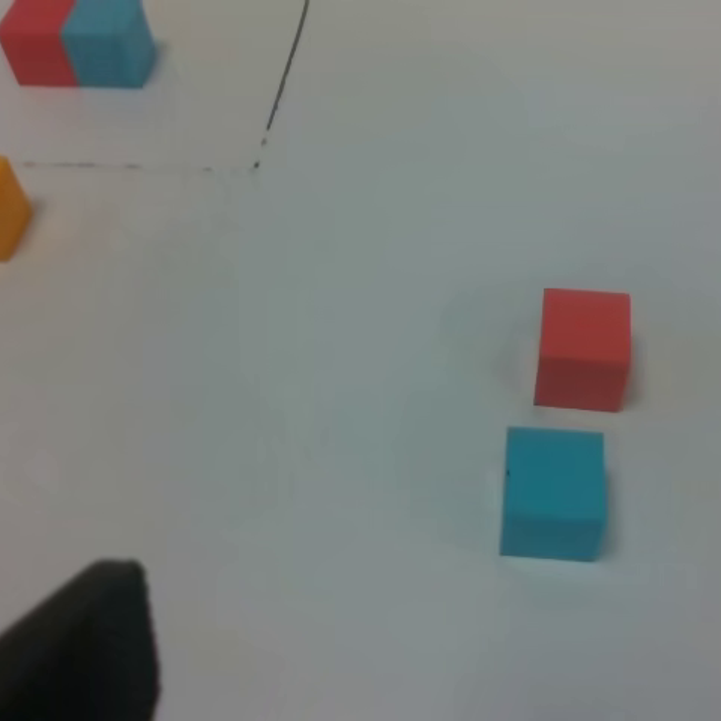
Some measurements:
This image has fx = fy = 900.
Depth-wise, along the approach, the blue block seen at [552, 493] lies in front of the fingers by 8.0in.
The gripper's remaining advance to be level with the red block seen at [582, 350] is 10.2in.
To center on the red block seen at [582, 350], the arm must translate right.
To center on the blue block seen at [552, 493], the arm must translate right.
